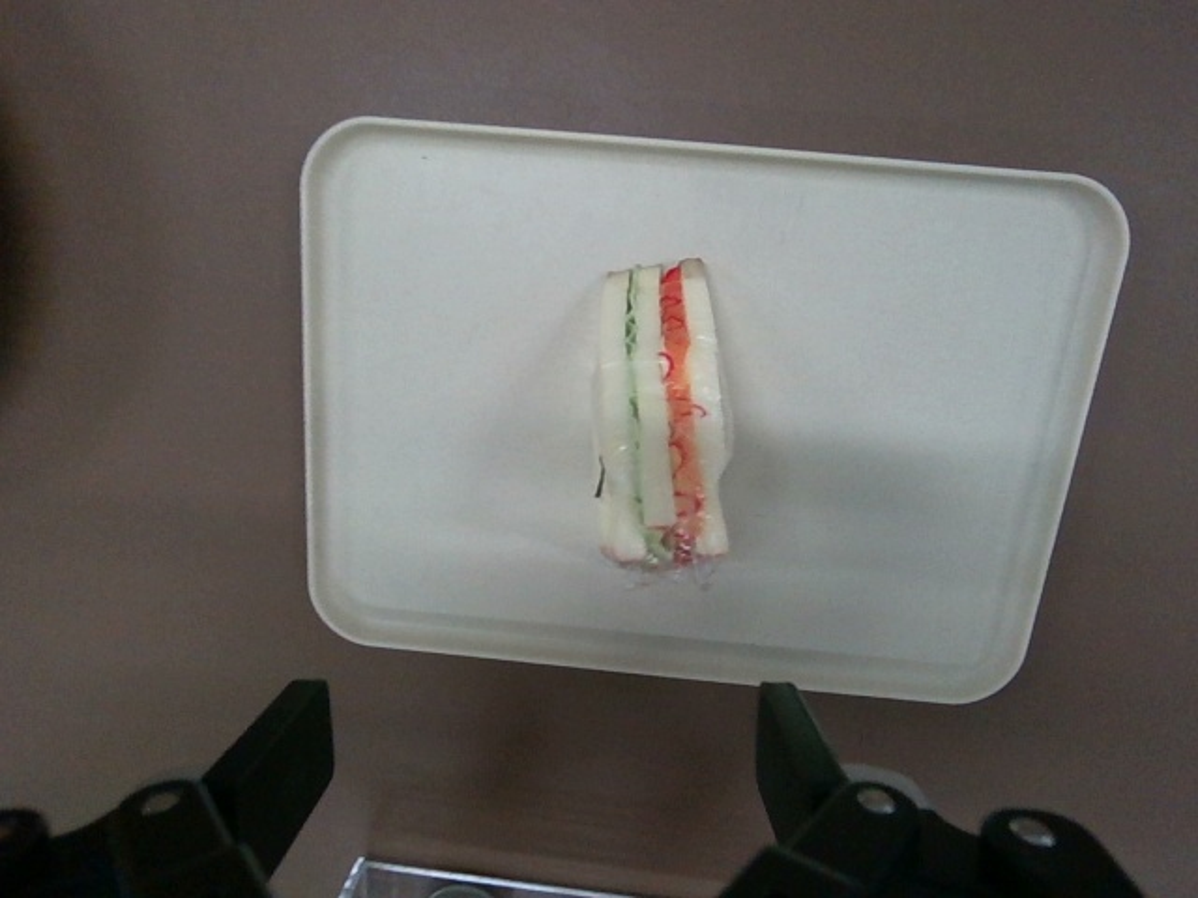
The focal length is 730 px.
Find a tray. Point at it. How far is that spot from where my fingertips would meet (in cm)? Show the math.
Where the fingertips would meet: pixel (550, 691), depth ≈ 16.3 cm
Tray: pixel (912, 309), depth ≈ 34.1 cm
Ahead = object depth - fingertip depth = 34.1 - 16.3 = 17.8 cm
Right of the fingertips ≈ 15.7 cm
Down from the fingertips ≈ -12.3 cm
Total distance = sqrt(ahead^2 + right^2 + down^2) = sqrt(17.8^2 + 15.7^2 + (-12.3)^2) = 26.7 cm
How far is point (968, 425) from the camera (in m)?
0.353
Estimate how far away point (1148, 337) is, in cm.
33.8
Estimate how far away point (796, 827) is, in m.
0.116
